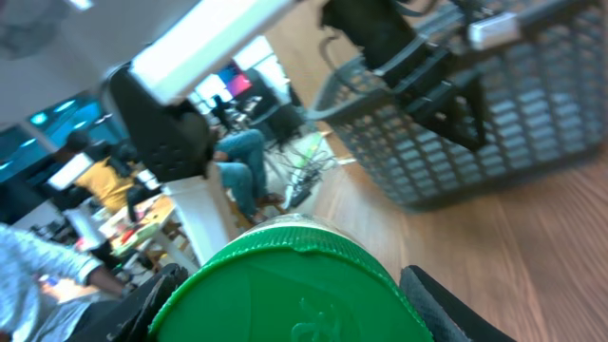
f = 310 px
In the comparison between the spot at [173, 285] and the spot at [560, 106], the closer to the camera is the spot at [173, 285].
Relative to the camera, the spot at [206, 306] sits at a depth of 65 mm.
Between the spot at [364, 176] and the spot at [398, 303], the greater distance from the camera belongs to the spot at [364, 176].
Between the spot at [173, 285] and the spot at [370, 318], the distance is 53 mm.
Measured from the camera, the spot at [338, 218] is 711 mm away.
